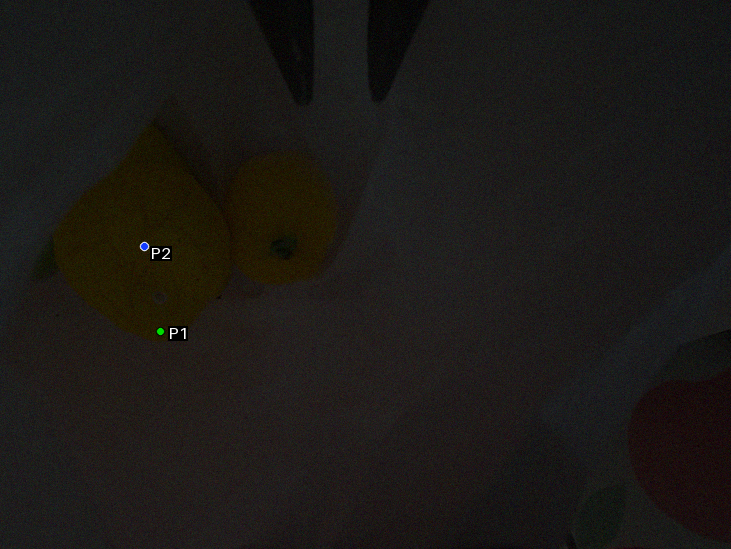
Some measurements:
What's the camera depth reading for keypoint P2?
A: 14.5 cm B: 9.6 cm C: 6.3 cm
A

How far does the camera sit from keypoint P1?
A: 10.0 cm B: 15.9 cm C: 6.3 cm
B

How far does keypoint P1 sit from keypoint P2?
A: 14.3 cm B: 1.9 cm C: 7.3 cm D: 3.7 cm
D

